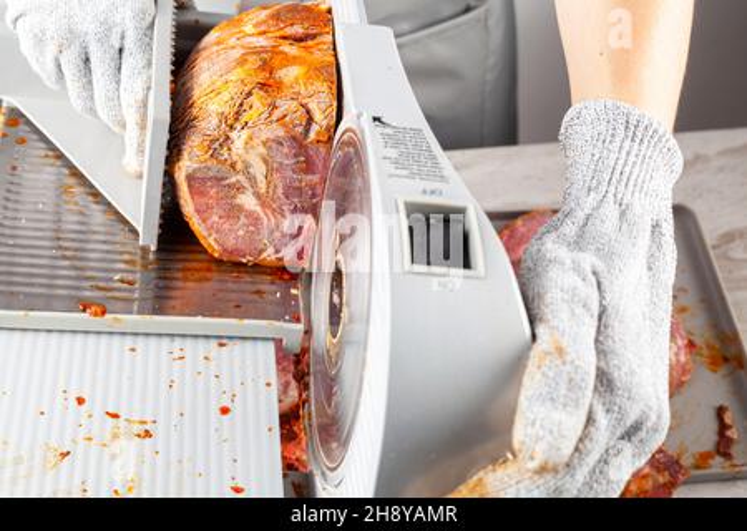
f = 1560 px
nearest to cam (the spot at x=450, y=131|the gray cut-resistant glove at x=598, y=314): The gray cut-resistant glove at x=598, y=314
the red spice crusted meat at x=258, y=133 camera distance: 96 cm
farther object (the glove cuff at x=620, y=155 | the spot at x=43, y=199): The spot at x=43, y=199
Distance (the circular blade guard at x=341, y=306, the red spice crusted meat at x=258, y=133): 16 cm
range to the circular blade guard: 85 cm
farther target (the spot at x=312, y=103, the spot at x=419, y=198): The spot at x=312, y=103
